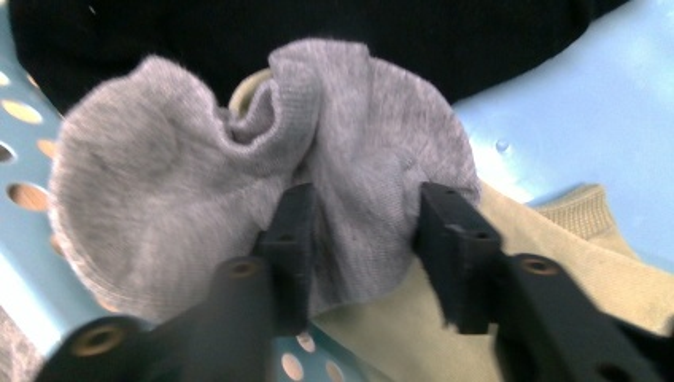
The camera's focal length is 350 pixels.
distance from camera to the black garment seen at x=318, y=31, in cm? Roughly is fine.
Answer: ~13cm
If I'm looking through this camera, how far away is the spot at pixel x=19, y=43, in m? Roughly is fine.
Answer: ~0.10m
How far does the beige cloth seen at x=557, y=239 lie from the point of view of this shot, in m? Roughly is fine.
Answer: ~0.12m
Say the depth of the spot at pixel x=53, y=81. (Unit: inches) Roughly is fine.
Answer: ~4in
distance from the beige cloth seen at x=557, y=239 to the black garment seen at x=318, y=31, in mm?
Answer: ~112mm
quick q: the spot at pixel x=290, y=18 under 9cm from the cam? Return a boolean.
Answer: false
